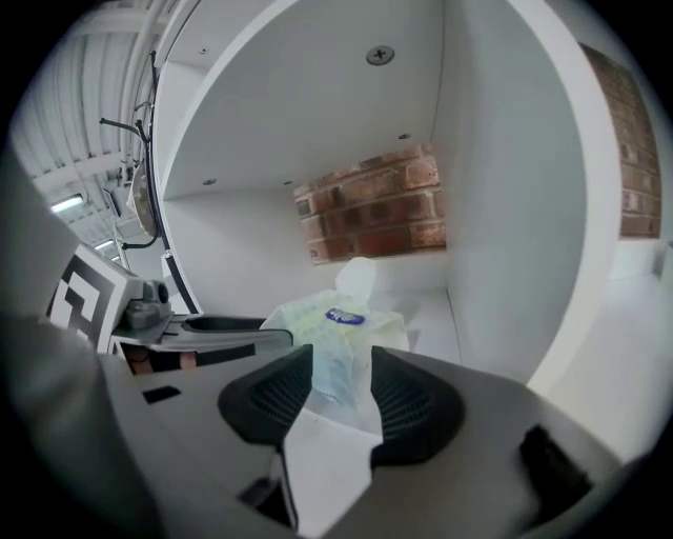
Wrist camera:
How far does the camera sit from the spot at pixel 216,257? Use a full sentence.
The distance between the lens and the spot at pixel 216,257 is 0.169 meters.
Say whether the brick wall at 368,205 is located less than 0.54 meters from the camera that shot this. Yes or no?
Yes
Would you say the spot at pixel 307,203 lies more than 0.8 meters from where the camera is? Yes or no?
No
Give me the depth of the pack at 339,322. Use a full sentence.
Judging by eye, the pack at 339,322 is 0.117 meters from the camera.
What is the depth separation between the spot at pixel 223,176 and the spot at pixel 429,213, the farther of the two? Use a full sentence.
Relative to the camera, the spot at pixel 429,213 is deeper than the spot at pixel 223,176 by 0.139 meters.
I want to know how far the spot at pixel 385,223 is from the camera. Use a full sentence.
The camera is separated from the spot at pixel 385,223 by 0.325 meters.
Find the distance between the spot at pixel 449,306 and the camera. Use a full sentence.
Relative to the camera, the spot at pixel 449,306 sits at a depth of 0.200 meters.
